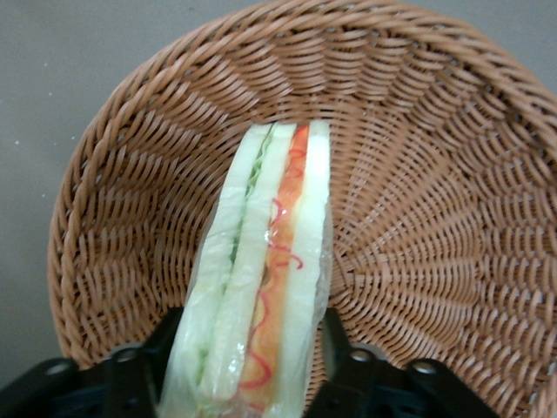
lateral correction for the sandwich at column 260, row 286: Right: 0.4 centimetres.
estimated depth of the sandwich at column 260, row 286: 12.9 centimetres.
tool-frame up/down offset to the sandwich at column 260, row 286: Up: 3.0 centimetres.
